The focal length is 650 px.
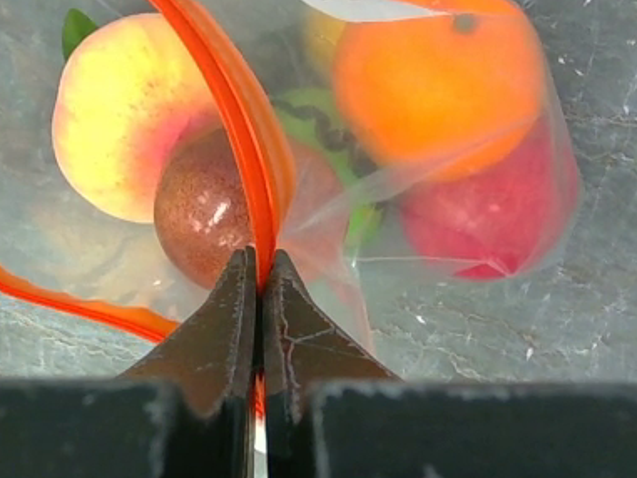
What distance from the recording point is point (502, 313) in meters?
0.360

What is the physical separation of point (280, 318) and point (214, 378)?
25 mm

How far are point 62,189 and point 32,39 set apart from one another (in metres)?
0.088

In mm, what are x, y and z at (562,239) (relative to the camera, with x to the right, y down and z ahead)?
(126, 0, 350)

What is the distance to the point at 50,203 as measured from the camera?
0.369m

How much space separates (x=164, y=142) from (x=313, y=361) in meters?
0.149

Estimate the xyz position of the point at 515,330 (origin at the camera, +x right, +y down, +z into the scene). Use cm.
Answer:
(10.4, 4.8, 36.1)

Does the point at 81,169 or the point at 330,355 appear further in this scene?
the point at 81,169

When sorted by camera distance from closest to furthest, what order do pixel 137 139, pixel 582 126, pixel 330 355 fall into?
pixel 330 355 → pixel 137 139 → pixel 582 126

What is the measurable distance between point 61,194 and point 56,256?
0.037 metres

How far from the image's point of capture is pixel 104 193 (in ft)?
0.754

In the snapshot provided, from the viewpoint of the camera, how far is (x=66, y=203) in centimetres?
36.8

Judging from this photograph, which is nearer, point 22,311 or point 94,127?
point 94,127

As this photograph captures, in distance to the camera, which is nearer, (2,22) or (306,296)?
(306,296)

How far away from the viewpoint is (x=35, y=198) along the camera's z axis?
369 mm

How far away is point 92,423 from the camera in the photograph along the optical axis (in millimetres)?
33

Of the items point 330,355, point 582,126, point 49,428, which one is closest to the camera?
point 49,428

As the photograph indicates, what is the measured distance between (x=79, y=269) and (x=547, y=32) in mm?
286

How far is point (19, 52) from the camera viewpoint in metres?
0.356

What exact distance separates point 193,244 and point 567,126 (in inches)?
8.96

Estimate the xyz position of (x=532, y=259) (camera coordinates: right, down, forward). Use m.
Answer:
(0.111, 0.010, 0.350)

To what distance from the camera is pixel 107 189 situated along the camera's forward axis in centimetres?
22.8

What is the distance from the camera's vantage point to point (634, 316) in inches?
13.96
